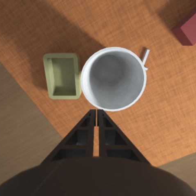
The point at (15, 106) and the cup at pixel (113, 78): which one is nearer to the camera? cup at pixel (113, 78)
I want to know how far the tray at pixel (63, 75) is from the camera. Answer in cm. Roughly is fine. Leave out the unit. 29
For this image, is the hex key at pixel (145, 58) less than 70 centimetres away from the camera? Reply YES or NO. YES
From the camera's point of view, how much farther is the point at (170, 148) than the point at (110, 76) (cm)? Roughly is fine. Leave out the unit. 8
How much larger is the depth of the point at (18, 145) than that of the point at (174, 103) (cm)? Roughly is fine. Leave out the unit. 112
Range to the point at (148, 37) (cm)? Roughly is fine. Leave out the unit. 27
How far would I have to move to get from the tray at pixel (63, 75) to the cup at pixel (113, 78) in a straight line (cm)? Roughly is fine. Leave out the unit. 11
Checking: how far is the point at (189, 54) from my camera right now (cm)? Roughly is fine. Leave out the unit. 28
